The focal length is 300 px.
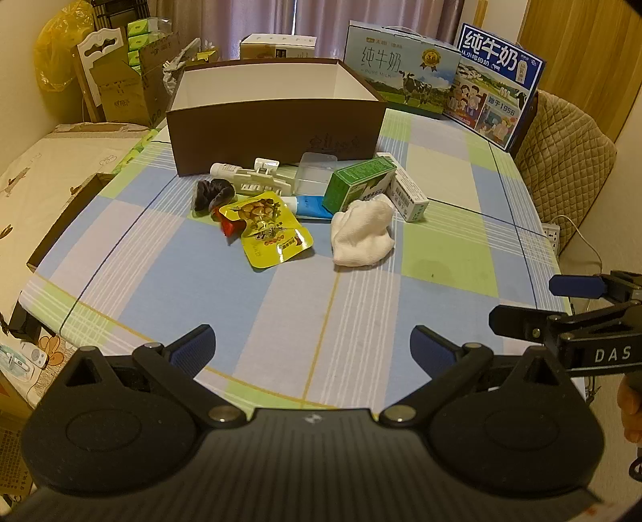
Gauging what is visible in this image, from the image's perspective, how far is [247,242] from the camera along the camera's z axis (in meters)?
0.349

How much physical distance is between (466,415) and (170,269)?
34.5 centimetres

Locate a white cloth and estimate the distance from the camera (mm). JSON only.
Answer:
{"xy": [363, 233], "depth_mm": 349}

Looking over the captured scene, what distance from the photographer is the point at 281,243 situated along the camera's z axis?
35.7cm

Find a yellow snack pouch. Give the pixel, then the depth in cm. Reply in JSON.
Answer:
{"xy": [271, 229], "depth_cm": 35.6}

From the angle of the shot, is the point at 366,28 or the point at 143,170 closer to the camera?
the point at 143,170

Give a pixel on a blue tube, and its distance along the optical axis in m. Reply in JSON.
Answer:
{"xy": [311, 205], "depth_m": 0.395}

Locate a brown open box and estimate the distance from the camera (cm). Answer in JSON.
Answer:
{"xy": [273, 128], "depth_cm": 42.1}

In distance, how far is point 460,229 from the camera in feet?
1.406

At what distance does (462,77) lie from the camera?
0.602 m

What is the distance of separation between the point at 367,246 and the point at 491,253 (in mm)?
214

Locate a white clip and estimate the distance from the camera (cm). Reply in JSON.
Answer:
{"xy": [261, 178], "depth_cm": 39.7}

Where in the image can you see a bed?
(40, 180)

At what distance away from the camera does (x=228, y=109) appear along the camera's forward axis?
14.79 inches

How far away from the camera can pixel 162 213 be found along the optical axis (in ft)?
1.275

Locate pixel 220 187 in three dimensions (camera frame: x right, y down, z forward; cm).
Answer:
(-12.3, -9.0, 38.0)

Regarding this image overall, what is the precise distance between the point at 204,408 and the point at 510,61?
81.7 cm

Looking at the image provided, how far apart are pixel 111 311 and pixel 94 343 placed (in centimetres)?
4.4

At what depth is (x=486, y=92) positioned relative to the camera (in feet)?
1.907

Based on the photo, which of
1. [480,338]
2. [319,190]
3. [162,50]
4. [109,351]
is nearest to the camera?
[109,351]

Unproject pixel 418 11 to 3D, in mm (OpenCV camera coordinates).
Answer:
(532, -1228, 1062)

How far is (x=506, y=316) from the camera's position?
154 millimetres

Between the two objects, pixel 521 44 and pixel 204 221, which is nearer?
pixel 204 221
